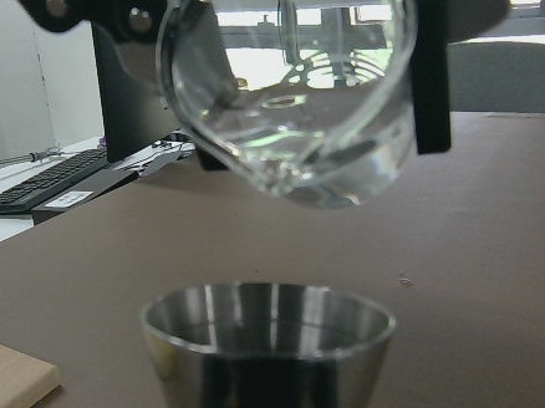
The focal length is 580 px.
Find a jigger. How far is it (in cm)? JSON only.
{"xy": [269, 367], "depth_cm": 8.5}
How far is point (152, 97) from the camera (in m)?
1.052
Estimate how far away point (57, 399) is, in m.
0.422
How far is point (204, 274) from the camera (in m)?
0.592
